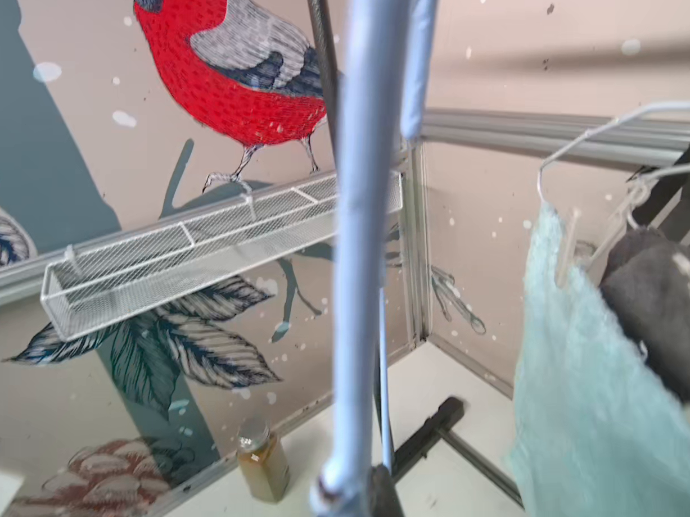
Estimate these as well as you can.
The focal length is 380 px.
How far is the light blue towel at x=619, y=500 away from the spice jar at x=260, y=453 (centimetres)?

42.7cm

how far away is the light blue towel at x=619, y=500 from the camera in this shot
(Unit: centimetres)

21.0cm

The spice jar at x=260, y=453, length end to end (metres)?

0.122m

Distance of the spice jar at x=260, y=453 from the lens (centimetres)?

51.2cm

